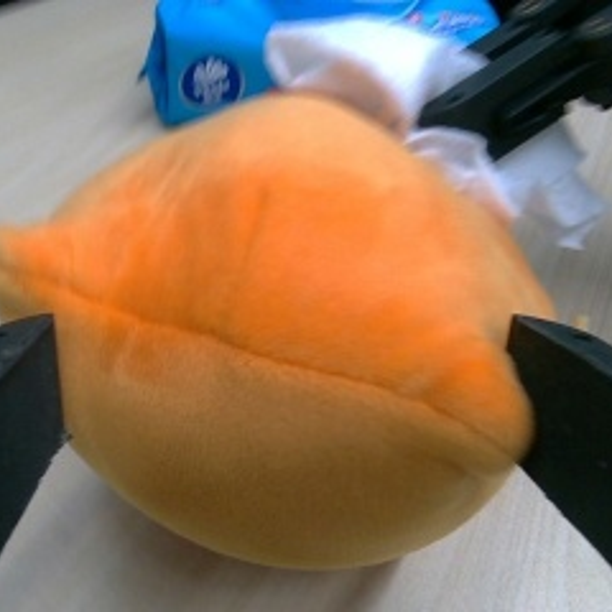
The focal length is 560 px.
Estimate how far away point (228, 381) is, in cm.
9.9
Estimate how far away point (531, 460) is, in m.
0.088
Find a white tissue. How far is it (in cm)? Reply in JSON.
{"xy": [365, 59], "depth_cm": 12.9}
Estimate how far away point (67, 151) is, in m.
0.317
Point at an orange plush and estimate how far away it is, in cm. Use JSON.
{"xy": [279, 286], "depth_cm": 9.9}
